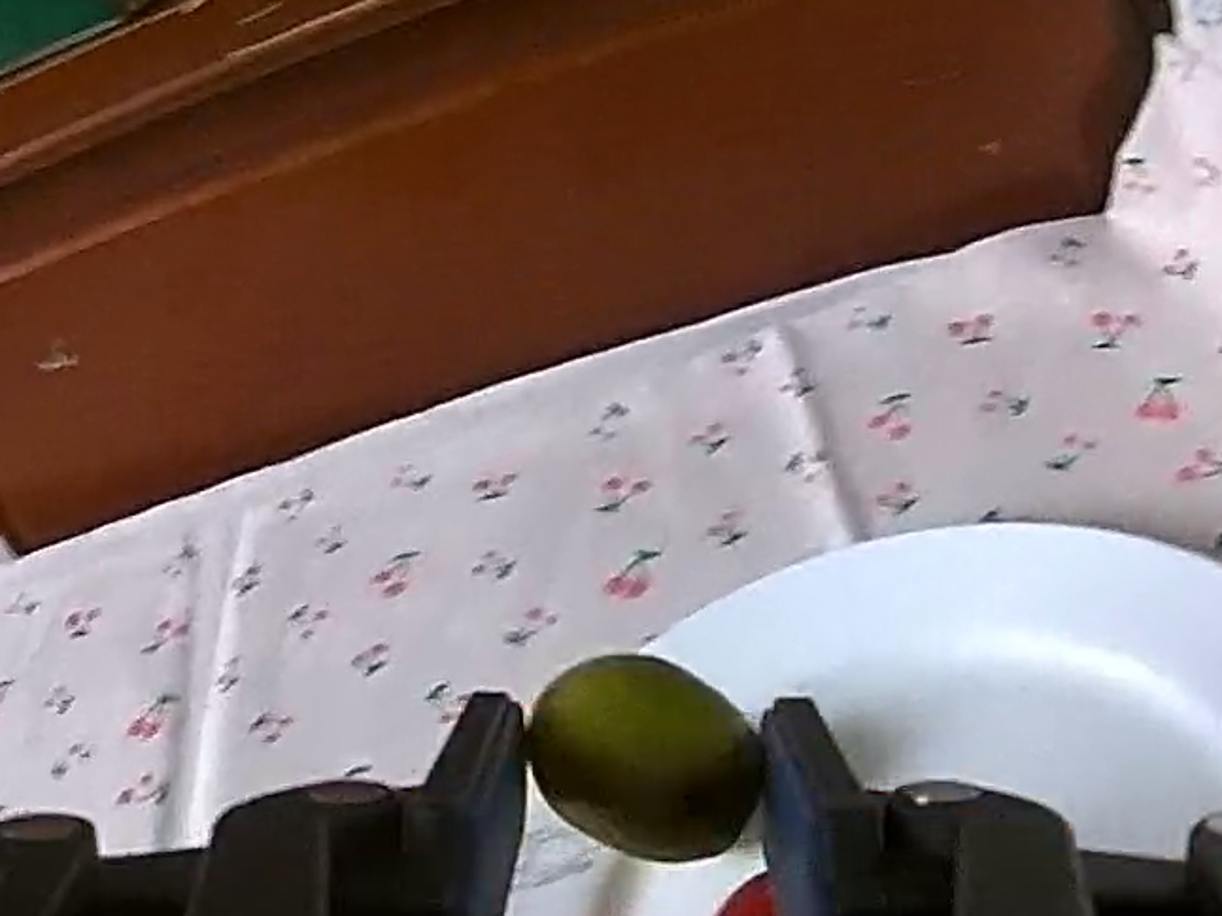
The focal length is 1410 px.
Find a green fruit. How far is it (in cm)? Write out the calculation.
Location: (637, 752)
Opposite edges: (599, 841), (690, 676)
Size in the image = sqrt((690 - 599)^2 + (841 - 676)^2) = 188 px
True size: about 1.9 cm
Distance = focal length * true size / size in the image = 1410 * 1.9 / 188 = 14.2 cm
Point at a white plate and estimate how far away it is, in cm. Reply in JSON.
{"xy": [1130, 684], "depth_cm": 29.4}
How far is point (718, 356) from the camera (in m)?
0.440
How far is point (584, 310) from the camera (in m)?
0.455
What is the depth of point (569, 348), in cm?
46.3
